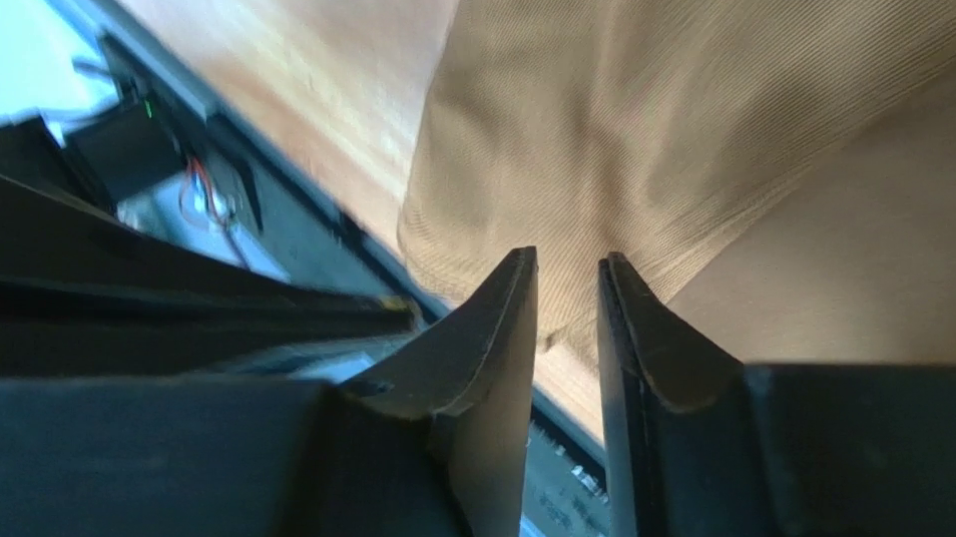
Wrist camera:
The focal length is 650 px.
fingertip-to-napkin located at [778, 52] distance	0.06 m
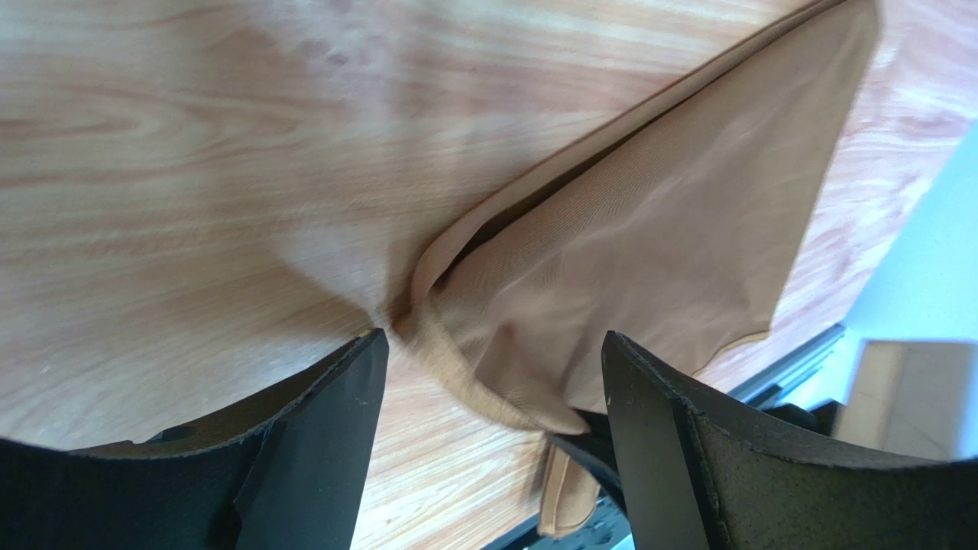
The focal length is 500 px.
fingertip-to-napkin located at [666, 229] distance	0.12 m
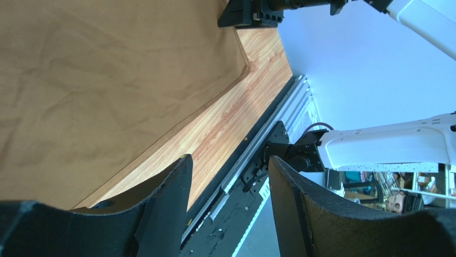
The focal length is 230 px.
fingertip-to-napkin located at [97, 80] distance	0.23 m
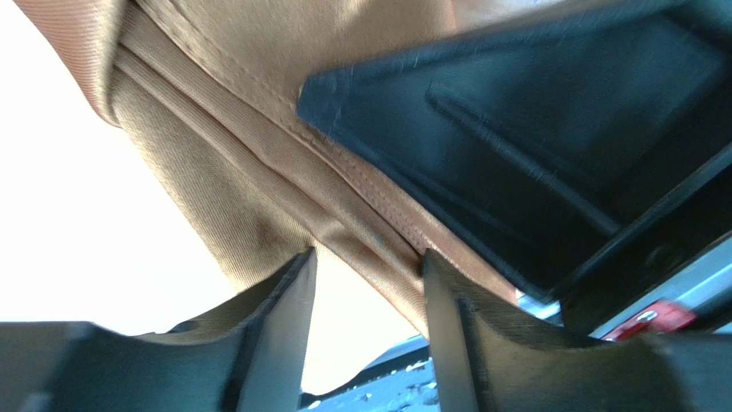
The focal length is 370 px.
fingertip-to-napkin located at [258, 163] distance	0.06 m
